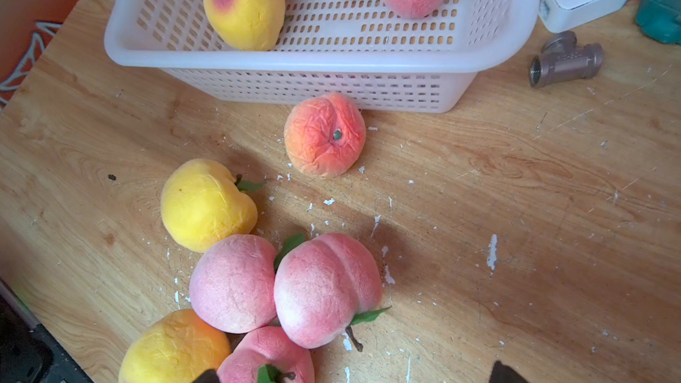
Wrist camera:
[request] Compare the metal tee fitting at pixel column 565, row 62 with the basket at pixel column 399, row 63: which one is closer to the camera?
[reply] The basket.
